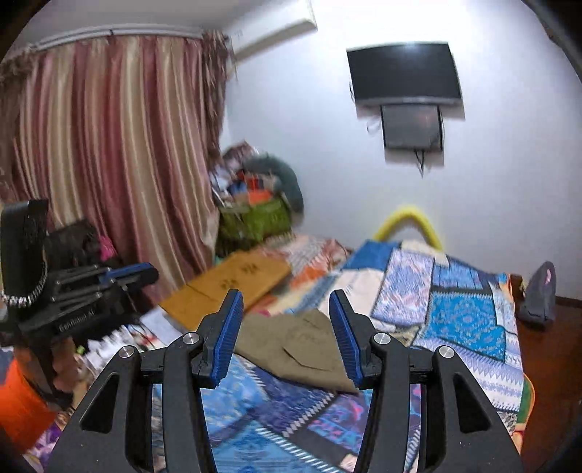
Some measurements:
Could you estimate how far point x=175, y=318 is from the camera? approx. 734 millimetres
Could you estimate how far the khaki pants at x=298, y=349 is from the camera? approx. 447 millimetres
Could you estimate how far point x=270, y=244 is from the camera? approx. 1297 millimetres
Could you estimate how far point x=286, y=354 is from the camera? approx. 441 millimetres
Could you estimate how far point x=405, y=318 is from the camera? approx. 552 millimetres
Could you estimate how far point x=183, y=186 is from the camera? approx. 1681 millimetres
